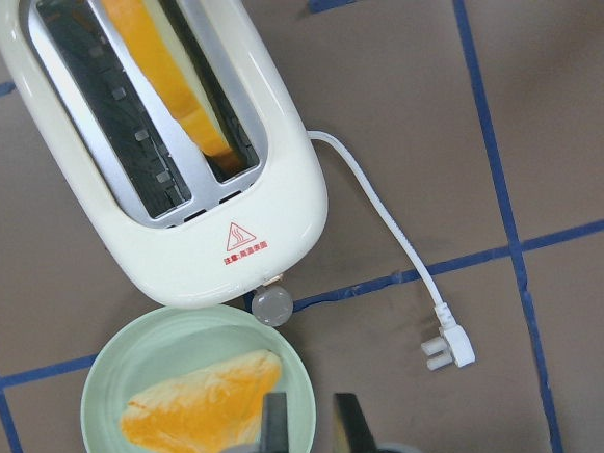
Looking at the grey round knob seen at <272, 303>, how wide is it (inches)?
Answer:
1.0
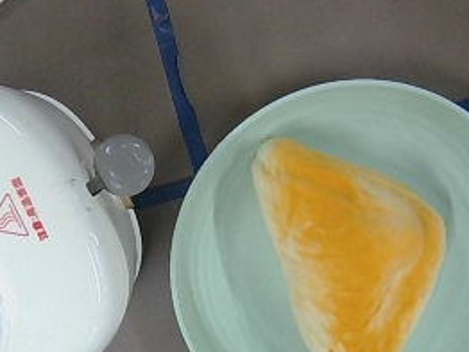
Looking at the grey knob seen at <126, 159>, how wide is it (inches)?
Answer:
0.9
